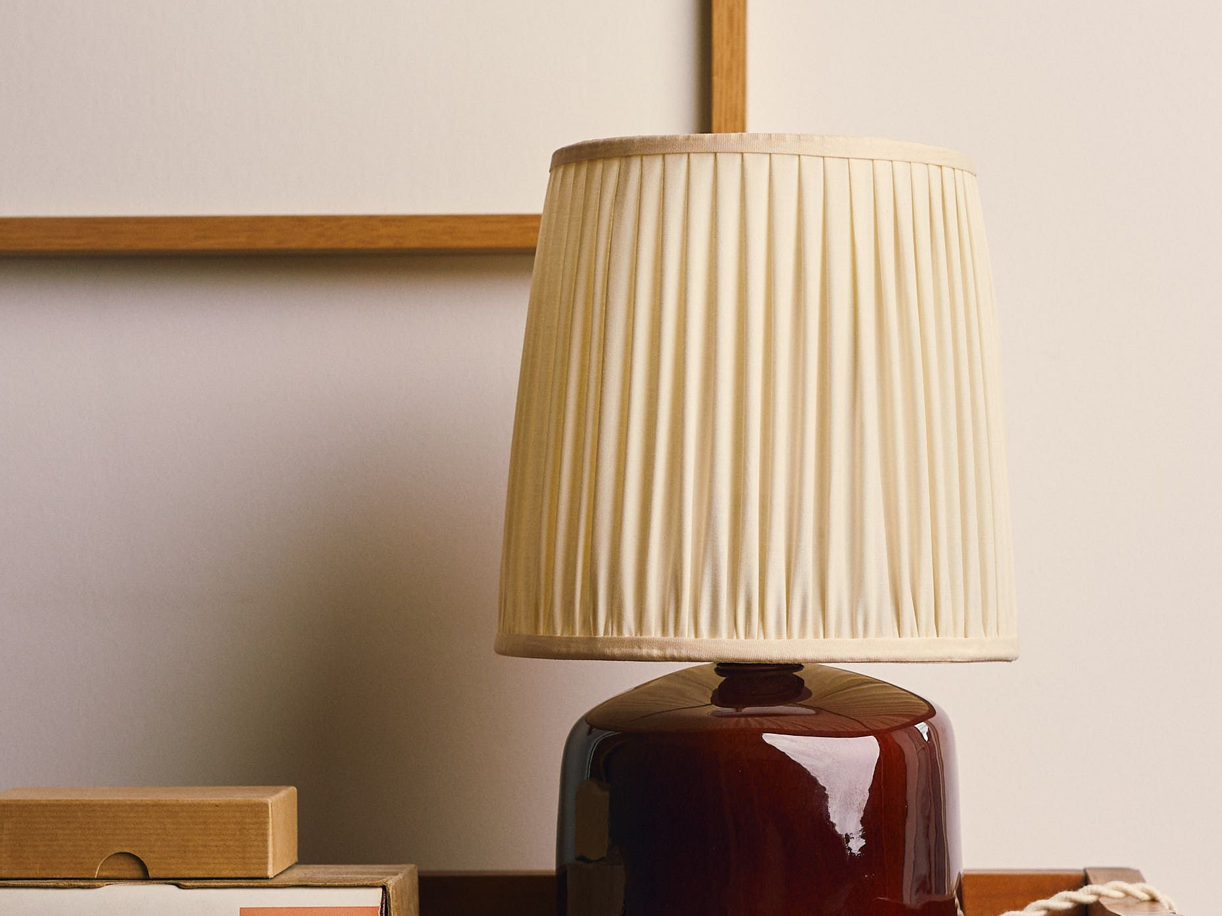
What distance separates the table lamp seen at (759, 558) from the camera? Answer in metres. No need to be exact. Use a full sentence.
From the viewpoint of this photo, the table lamp seen at (759, 558) is 0.81 metres away.
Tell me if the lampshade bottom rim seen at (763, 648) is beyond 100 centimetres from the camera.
No.
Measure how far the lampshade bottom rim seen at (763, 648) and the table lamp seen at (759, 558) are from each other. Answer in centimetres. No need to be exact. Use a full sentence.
Going straight from the lampshade bottom rim seen at (763, 648) to the table lamp seen at (759, 558) covers 3 centimetres.
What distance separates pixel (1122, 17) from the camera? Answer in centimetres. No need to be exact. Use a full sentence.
Pixel (1122, 17) has a depth from the camera of 106 centimetres.
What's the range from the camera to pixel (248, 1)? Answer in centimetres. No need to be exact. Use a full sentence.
Seen from the camera, pixel (248, 1) lies at a depth of 105 centimetres.
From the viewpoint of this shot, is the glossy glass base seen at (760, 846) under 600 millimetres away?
No.
